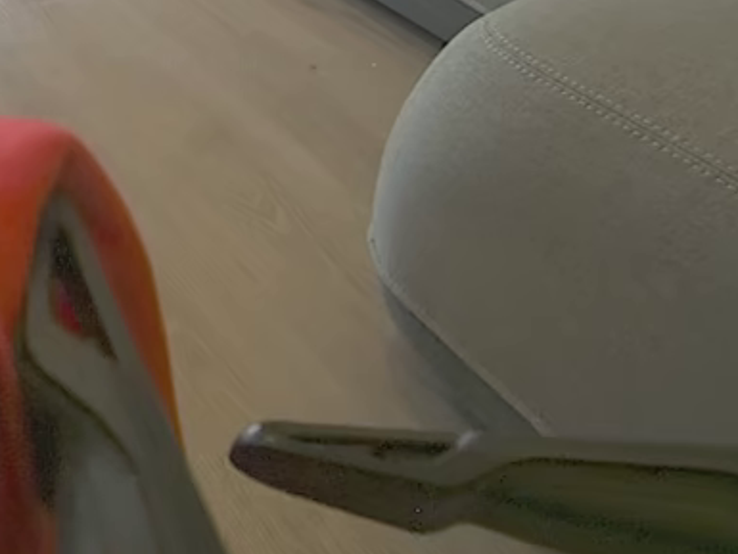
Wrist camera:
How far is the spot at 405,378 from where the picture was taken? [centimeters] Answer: 90.4
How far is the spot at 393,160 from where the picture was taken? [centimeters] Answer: 76.3
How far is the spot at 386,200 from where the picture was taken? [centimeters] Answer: 77.9
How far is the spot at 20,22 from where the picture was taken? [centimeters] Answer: 124.0
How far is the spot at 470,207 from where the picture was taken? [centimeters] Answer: 70.8
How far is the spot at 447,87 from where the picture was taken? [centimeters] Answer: 70.2
